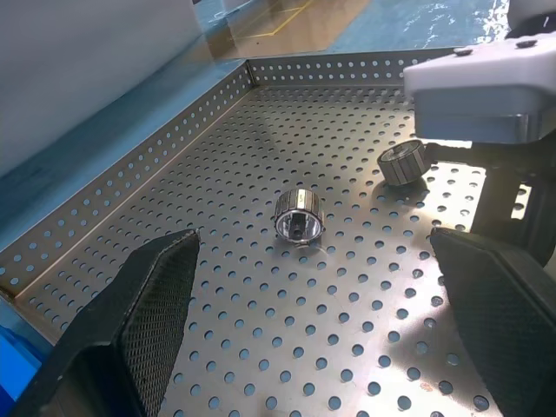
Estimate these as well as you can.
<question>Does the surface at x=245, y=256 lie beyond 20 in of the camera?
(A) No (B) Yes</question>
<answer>A</answer>
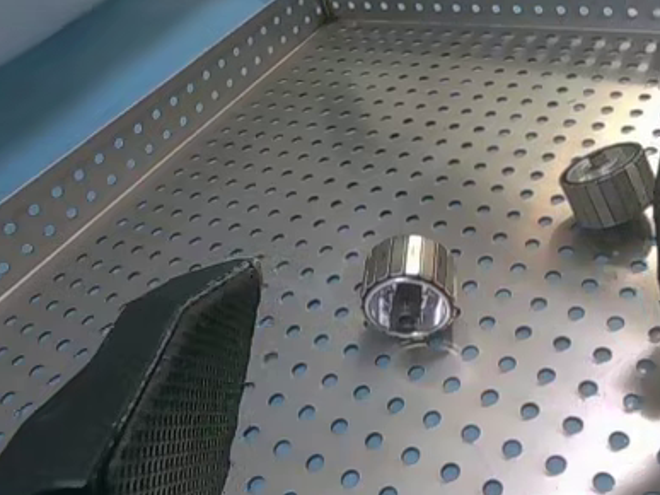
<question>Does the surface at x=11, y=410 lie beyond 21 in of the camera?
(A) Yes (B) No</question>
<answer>B</answer>
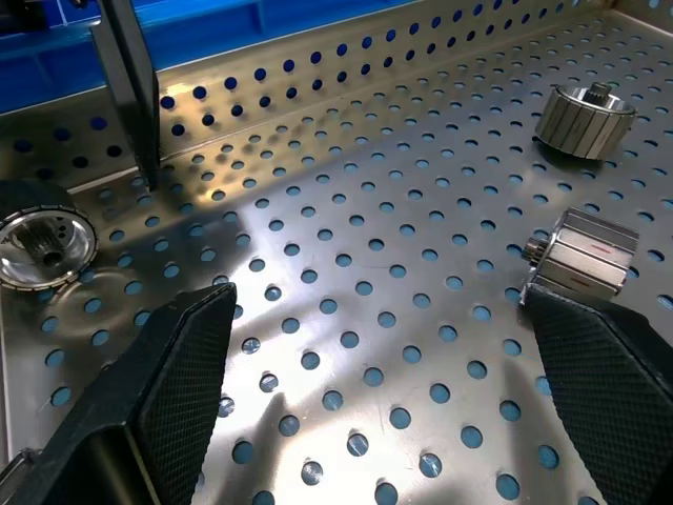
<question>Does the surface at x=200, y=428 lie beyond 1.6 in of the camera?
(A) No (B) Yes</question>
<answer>B</answer>
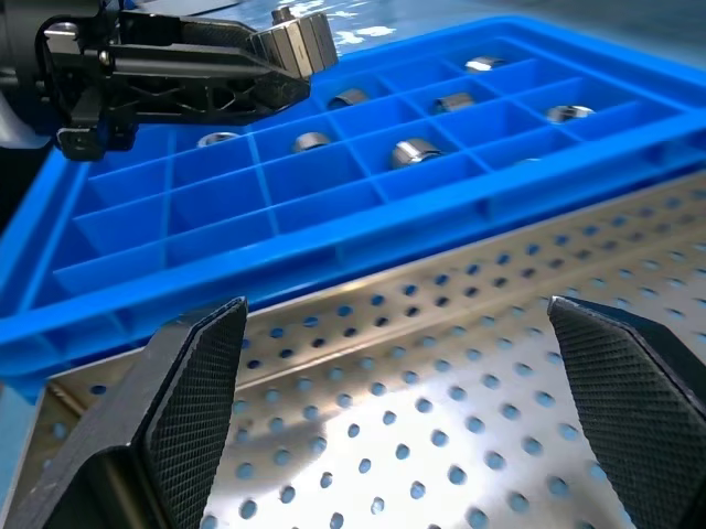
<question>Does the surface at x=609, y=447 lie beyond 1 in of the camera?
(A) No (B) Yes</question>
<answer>B</answer>
